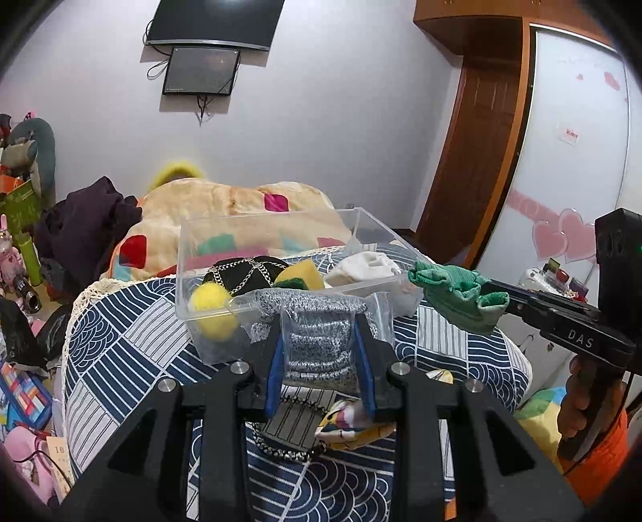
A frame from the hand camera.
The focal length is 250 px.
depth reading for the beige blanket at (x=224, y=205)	67.4 cm
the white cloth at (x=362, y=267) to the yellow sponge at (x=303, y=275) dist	8.2 cm
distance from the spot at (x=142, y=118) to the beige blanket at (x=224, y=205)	98.4 cm
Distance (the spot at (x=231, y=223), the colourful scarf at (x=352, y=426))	26.9 cm
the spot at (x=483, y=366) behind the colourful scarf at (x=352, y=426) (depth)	14.8 cm
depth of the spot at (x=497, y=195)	107.2 cm
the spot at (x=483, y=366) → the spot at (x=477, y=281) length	15.1 cm
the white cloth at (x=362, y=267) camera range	27.1 cm
